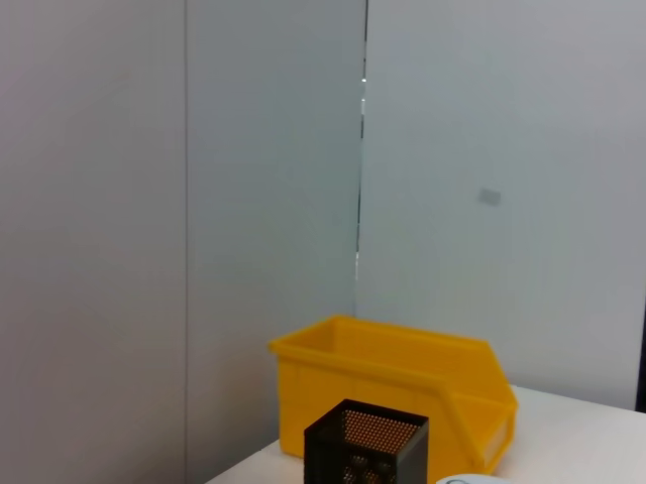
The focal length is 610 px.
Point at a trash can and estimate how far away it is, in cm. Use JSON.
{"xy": [405, 387], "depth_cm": 53.7}
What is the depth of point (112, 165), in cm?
50.3
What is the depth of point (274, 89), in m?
0.695
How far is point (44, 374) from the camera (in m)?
0.467
